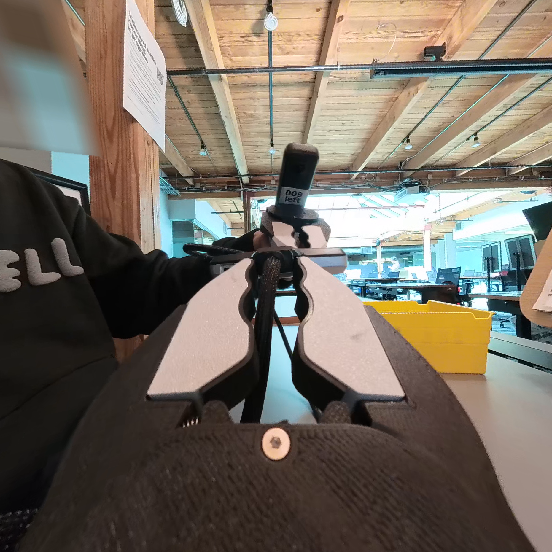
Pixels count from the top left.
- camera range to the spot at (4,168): 293 mm
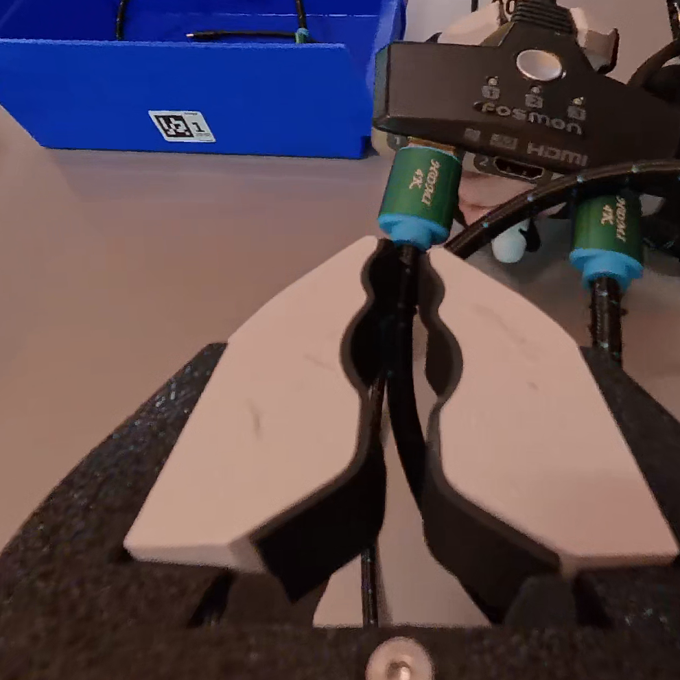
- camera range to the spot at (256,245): 389 mm
